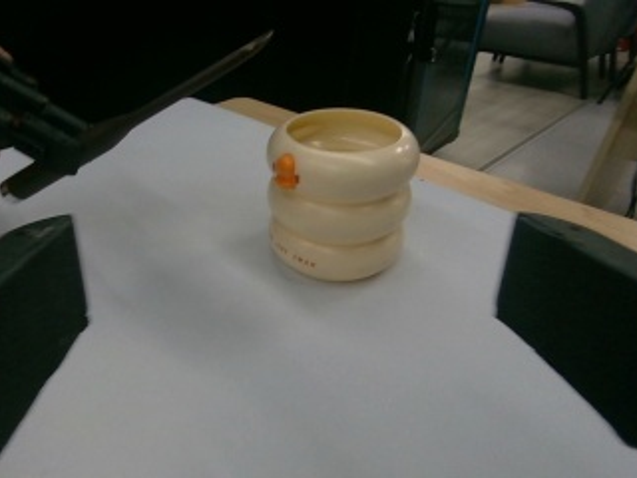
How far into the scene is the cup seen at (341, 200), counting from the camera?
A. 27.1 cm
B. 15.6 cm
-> A
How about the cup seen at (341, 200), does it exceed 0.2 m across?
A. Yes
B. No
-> B
